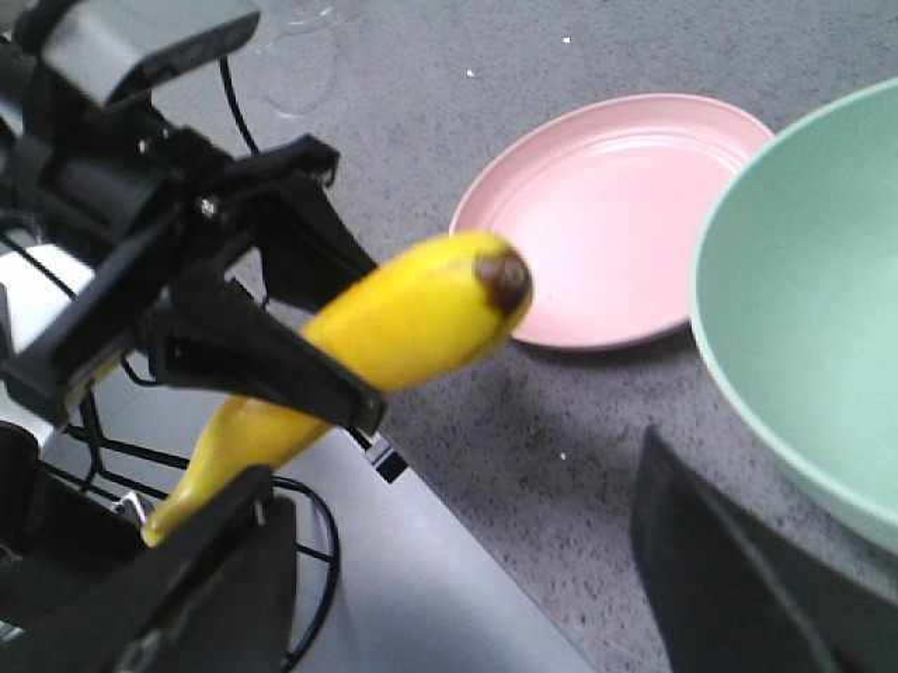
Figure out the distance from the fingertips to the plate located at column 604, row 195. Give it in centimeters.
35.5cm
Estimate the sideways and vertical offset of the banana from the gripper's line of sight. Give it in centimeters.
left: 0.5cm and up: 1.1cm
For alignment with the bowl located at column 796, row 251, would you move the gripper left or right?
right
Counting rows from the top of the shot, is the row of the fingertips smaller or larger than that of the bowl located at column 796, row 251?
larger
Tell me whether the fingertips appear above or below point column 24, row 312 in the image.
below
